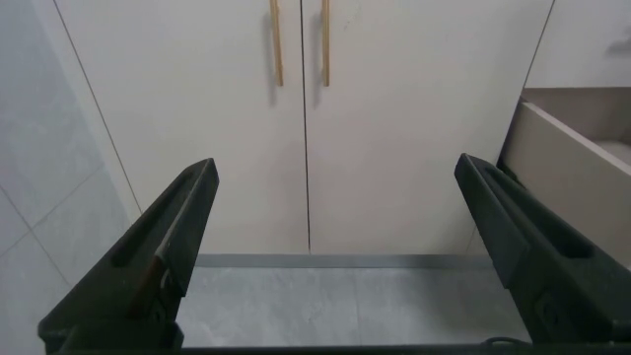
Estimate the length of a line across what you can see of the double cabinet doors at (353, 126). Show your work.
Physical span ≈ 74.1 cm
Endpoints: (107, 126), (508, 126)
Span in pixels = 508 − 107 = 401 px
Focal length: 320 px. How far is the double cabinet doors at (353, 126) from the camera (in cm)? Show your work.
Distance = focal length × physical span / span in pixels = 320 × 74.1 / 401 = 59.1 cm
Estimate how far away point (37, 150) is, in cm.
47.8
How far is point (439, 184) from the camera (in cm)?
67.6
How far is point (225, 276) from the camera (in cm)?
86.5
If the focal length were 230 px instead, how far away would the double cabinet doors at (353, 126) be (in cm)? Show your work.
Distance = focal length × physical span / span in pixels = 230 × 74.1 / 401 = 42.5 cm
